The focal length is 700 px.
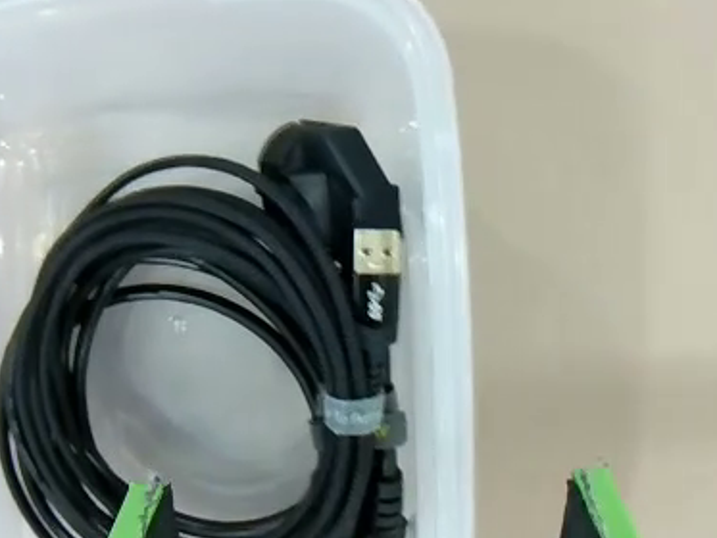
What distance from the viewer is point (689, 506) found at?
0.29 m

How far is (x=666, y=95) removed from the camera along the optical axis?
0.28 m

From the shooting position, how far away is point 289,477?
28.6cm

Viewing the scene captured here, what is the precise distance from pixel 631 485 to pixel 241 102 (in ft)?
0.78

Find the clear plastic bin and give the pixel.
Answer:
(437, 206)

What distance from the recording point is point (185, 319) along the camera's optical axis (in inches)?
11.12

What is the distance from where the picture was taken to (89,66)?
215 millimetres

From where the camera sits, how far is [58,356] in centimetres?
26.3

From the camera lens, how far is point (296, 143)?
20.8 cm

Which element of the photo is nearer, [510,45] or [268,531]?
[268,531]

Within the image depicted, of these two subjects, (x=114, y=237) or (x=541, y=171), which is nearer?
(x=114, y=237)

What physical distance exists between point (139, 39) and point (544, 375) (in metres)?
0.21

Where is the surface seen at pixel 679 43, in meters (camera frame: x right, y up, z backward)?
(0.140, 0.100, -0.274)

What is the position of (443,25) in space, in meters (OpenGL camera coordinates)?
(0.035, 0.101, -0.278)

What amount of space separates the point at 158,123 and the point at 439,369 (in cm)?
16.2

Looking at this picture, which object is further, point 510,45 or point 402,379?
point 510,45

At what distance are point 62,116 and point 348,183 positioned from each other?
0.449 feet

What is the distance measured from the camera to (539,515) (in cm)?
29.3
